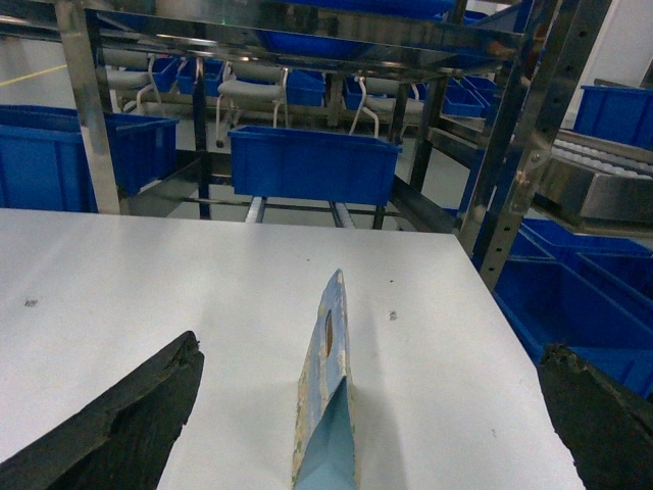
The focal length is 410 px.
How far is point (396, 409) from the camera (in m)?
0.427
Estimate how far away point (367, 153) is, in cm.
110.4
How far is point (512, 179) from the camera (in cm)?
74.7
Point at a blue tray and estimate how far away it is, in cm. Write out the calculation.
Location: (278, 162)
Endpoints: (231, 159), (393, 172)
Size in the image = √((393 - 231)² + (172 - 159)²) = 163 px
Real size ≈ 43.8 cm
Depth = focal length × real size / size in the image = 410 × 43.8 / 163 = 110.2 cm
